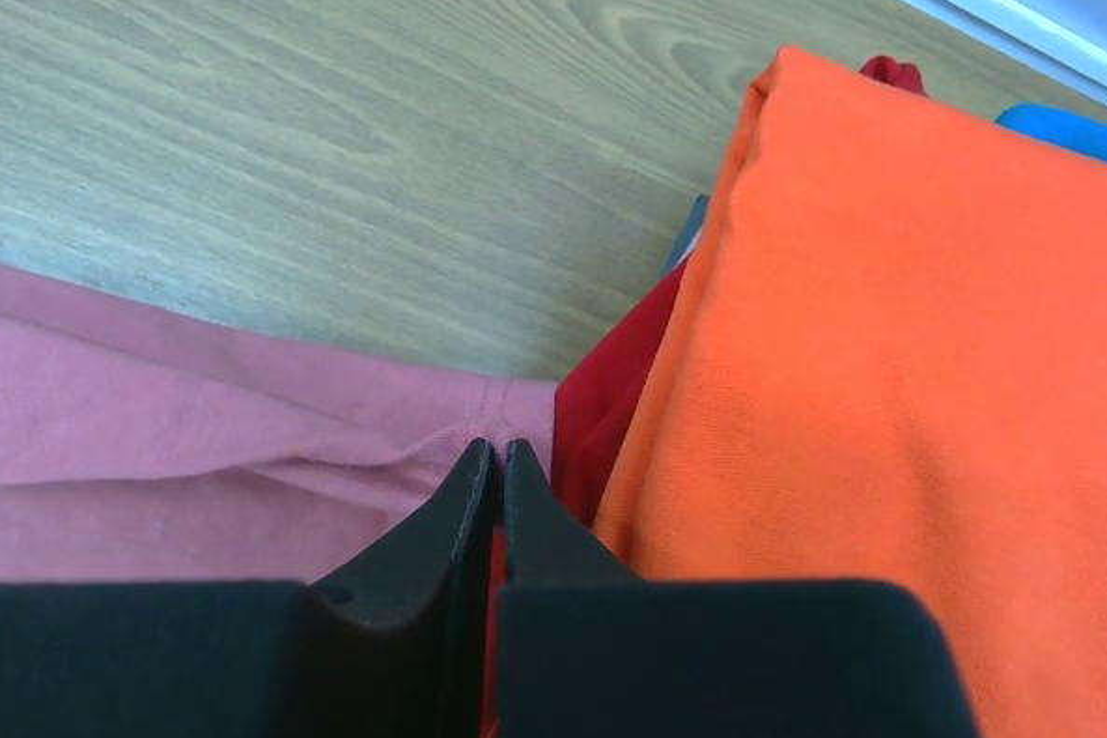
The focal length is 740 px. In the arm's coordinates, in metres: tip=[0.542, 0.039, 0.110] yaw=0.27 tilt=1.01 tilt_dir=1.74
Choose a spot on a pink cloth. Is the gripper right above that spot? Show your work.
Pink cloth: at (114, 438)
Spot straight below the gripper: (464, 455)
Offset right in the picture ≈ -0.103 m
Offset up in the picture ≈ 0.006 m
Picture right, in the arm's axes = (cos(yaw), sin(yaw)) = (cos(0.27), sin(0.27)) = (0.964, 0.267)
Picture up, in the arm's axes = (-sin(yaw), cos(yaw)) = (-0.267, 0.964)
Move = offset right * picture right + offset up * picture up = -0.103 * (0.964, 0.267) + 0.006 * (-0.267, 0.964) = (-0.101, -0.022) m
Goal = tip + move = (0.542, 0.039) + (-0.101, -0.022) = (0.441, 0.017) m
Length of the move = sqrt((-0.101)^2 + (-0.022)^2) = 0.103 m
Lined up (within 0.02 m)? 0.103 >= 0.02, so no
